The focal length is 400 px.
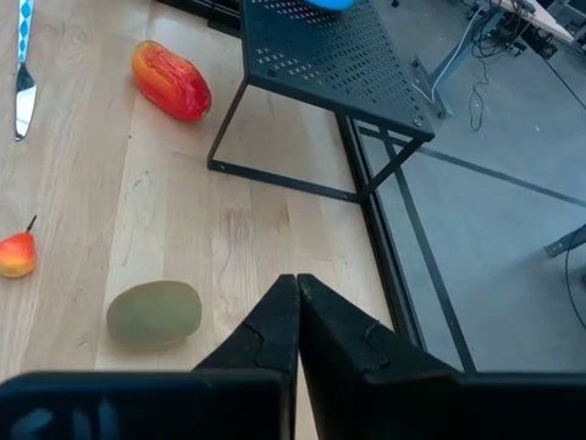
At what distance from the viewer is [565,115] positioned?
4.313 meters

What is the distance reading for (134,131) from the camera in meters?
0.419

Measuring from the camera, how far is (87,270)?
0.312m

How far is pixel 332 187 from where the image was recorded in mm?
524

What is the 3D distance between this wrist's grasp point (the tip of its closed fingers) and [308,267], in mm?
321

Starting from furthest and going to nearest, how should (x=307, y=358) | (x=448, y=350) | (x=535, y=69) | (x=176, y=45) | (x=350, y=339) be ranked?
(x=535, y=69) > (x=448, y=350) > (x=176, y=45) > (x=307, y=358) > (x=350, y=339)

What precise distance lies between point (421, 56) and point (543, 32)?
2.678 feet

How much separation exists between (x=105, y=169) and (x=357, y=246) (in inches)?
11.62

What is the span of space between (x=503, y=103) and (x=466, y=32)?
118.0cm

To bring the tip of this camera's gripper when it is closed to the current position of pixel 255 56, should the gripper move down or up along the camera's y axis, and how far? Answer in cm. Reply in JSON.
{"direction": "up", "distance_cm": 16.8}

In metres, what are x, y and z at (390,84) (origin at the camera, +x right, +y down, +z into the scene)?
(0.108, -0.152, 0.455)

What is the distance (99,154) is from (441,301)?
1.742 m

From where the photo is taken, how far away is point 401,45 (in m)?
3.236

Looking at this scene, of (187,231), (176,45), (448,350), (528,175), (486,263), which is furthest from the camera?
(528,175)

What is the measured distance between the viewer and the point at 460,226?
225.0 centimetres

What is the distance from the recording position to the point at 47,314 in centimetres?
27.9

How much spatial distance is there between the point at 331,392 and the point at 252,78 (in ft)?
1.053

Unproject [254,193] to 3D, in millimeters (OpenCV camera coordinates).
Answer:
(-45, -30, 452)

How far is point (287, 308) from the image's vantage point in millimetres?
81

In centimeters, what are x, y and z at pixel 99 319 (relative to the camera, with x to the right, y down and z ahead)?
(-15.2, 7.8, 29.6)

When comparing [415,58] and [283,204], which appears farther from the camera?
[415,58]

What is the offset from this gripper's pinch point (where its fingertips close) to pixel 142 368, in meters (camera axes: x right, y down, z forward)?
(-0.116, 0.095, 0.182)

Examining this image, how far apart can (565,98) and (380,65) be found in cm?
523.9

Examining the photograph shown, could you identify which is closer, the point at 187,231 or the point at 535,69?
the point at 187,231

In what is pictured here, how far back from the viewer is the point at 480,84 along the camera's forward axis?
3.706 metres

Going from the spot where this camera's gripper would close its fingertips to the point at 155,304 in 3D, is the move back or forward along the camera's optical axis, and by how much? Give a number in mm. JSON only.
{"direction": "forward", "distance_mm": 172}
